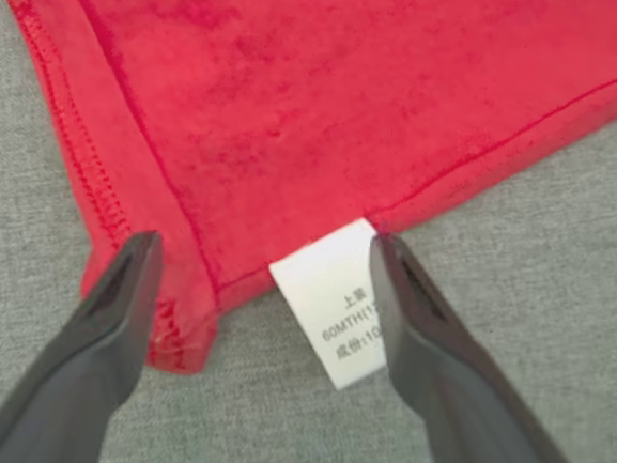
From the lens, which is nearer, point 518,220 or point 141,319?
point 141,319

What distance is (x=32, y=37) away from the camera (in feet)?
0.426

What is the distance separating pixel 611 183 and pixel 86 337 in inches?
5.69

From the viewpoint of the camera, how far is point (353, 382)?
0.135 meters

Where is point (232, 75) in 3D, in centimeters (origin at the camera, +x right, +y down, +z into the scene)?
(-2.1, -4.3, 13.9)

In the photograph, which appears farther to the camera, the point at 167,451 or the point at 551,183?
the point at 551,183

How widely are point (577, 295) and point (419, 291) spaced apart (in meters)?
0.077

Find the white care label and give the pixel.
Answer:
[341,307]

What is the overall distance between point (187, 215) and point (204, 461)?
62 mm

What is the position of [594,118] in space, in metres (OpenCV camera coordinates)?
(0.079, -0.032, 0.152)

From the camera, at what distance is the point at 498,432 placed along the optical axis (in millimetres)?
69

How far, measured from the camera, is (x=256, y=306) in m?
0.135

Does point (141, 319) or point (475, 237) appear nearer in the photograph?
point (141, 319)

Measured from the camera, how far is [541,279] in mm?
147

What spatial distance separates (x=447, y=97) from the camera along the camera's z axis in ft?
0.484

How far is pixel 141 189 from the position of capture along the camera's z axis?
0.416ft

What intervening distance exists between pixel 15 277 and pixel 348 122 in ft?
0.317

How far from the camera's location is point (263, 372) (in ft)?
0.435
